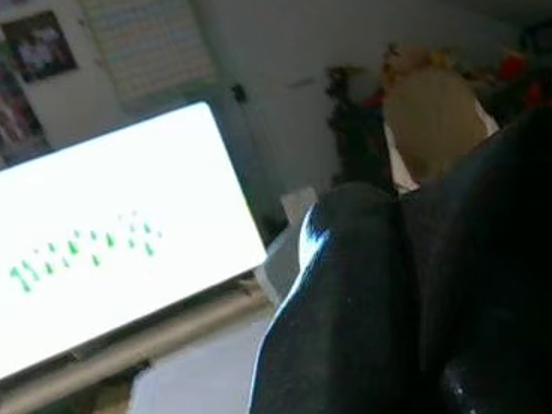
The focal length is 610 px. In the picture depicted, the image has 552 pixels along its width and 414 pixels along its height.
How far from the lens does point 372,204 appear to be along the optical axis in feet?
0.27

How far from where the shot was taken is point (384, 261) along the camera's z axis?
0.07 metres

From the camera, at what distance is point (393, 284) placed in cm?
6.7

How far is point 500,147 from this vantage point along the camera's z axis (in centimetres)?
7.7

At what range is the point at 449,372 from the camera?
0.06m

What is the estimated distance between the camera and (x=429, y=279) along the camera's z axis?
0.07m

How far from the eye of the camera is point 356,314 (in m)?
0.06

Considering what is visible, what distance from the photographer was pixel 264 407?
0.196ft

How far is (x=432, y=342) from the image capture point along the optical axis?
64mm
